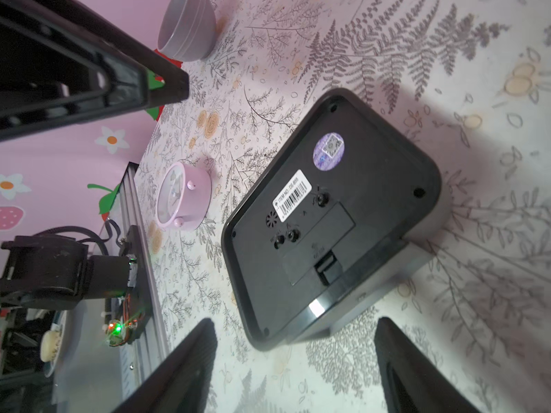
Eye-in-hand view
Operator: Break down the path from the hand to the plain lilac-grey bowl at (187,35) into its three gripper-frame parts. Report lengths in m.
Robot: Looks like 0.17 metres to the left, 0.14 metres up and 0.36 metres forward.
